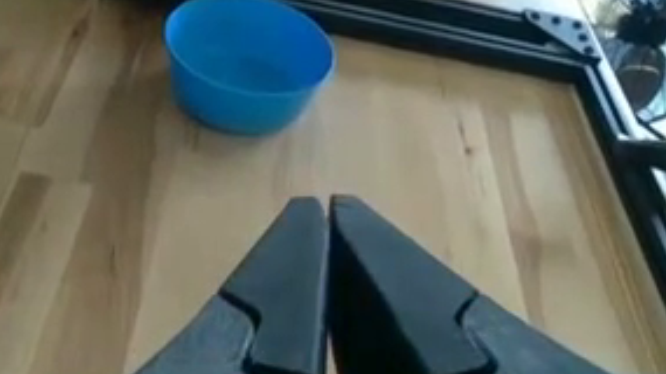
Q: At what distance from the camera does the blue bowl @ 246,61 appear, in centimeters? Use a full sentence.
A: The z-distance from the camera to the blue bowl @ 246,61 is 56.8 cm.
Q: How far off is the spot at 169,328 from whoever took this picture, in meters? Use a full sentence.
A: In this image, the depth of the spot at 169,328 is roughly 0.398 m.
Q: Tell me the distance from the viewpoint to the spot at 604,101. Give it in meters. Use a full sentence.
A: Measured from the camera, the spot at 604,101 is 0.639 m away.
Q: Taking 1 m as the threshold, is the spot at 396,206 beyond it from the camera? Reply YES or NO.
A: NO
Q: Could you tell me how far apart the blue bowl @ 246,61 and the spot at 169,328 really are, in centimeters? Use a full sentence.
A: Taking depth into account, the blue bowl @ 246,61 and the spot at 169,328 are 23.9 cm apart.
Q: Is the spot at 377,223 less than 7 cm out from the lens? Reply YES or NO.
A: NO
